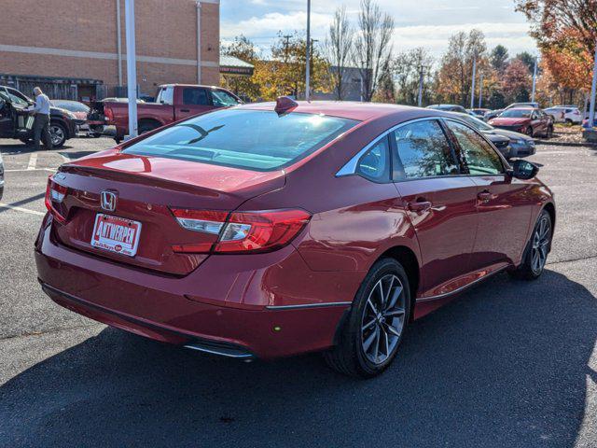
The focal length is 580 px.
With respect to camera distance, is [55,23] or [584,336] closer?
[584,336]

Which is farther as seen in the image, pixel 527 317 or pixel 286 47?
pixel 286 47

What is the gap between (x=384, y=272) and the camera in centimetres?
338

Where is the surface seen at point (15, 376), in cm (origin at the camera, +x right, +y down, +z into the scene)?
(-162, 87, 332)

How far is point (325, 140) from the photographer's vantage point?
340cm

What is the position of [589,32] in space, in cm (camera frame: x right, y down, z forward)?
(1498, -988, 2992)

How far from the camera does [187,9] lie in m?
41.8

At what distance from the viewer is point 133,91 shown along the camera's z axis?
13500mm

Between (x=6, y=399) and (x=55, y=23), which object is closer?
(x=6, y=399)

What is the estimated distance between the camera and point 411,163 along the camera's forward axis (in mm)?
3846

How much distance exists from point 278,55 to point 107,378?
46.9 m

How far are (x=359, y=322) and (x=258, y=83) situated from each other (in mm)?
48095

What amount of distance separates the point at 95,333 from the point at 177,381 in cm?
95

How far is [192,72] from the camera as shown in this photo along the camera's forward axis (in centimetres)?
4297

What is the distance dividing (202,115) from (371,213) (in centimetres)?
179

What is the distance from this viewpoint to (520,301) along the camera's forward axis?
503 cm

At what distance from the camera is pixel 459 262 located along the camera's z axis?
166 inches

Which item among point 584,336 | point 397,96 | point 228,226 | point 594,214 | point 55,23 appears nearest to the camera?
point 228,226

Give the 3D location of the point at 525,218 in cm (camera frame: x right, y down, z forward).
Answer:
(201, -5, 514)

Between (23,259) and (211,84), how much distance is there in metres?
39.8

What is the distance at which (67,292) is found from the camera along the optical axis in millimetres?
3188

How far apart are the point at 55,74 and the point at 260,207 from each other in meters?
39.3

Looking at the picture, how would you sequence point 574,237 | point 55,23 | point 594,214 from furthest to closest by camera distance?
point 55,23
point 594,214
point 574,237
